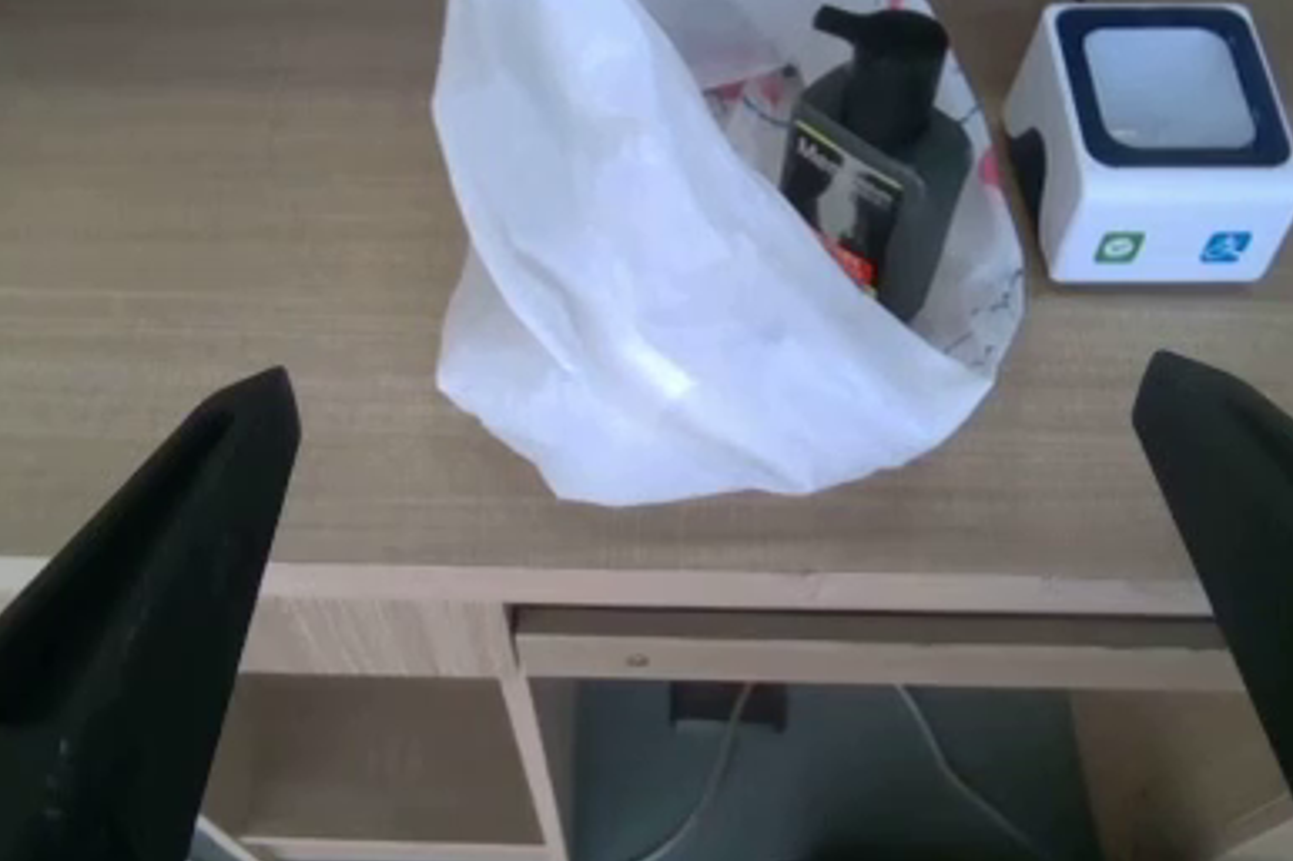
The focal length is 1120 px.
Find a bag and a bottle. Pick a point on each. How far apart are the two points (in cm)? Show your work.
Bag: at (671, 356), depth ≈ 37.4 cm
Bottle: at (882, 155), depth ≈ 38.3 cm
Difference across the image ≈ 10.2 cm
Depth difference = 38.3 - 37.4 = 0.9 cm
Distance = √(difference across the image² + depth difference²) = √(10.2² + 0.9²) = 10.2 cm
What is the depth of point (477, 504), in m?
0.42
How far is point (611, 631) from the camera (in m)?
0.49
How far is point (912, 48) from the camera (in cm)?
35.8
